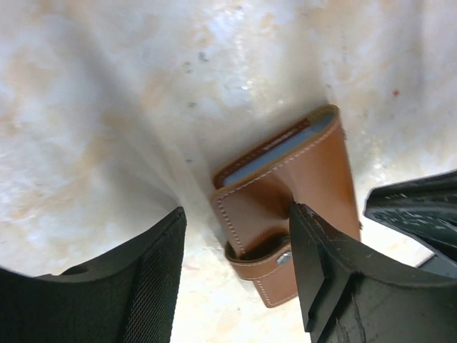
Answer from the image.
Horizontally speaking, is the card holder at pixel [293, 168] right of the tool tip?

yes

How far in the gripper's pointing direction does the card holder lie beyond the fingertips? Answer in a sentence.

It's 0.011 metres.

